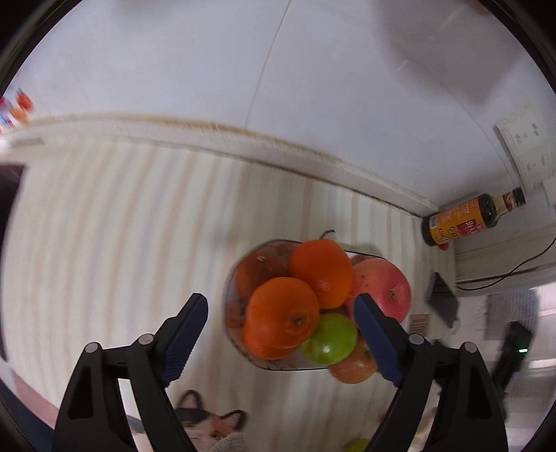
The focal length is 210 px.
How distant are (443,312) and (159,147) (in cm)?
63.9

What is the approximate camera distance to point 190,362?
213mm

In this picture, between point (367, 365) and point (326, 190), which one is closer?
point (367, 365)

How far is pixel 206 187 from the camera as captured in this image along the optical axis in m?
0.271

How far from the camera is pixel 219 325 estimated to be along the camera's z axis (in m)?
0.236

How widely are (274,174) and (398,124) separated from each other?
0.189 metres

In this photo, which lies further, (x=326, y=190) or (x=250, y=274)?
(x=326, y=190)

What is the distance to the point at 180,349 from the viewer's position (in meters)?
0.076

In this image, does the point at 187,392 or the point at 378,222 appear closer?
the point at 187,392

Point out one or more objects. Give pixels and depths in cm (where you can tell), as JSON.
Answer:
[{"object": "russet apple", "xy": [354, 367], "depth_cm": 20.0}, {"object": "green apple", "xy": [330, 339], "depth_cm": 18.0}, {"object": "sauce bottle", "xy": [466, 220]}, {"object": "cat-print cloth", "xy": [211, 425]}, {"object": "red apple", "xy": [385, 285], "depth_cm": 22.1}, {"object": "plate", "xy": [278, 363], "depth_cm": 21.8}]

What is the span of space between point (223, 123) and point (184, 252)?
0.176 metres

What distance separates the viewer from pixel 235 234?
10.59 inches

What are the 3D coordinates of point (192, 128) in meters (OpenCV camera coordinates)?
(-0.117, -0.145, 0.245)

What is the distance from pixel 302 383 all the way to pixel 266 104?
0.365 m

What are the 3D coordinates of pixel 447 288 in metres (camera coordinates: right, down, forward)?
(0.397, 0.123, 0.377)

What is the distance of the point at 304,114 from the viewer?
0.746 feet

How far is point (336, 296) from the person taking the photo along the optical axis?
8.42 inches

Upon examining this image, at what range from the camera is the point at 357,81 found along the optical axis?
165 millimetres
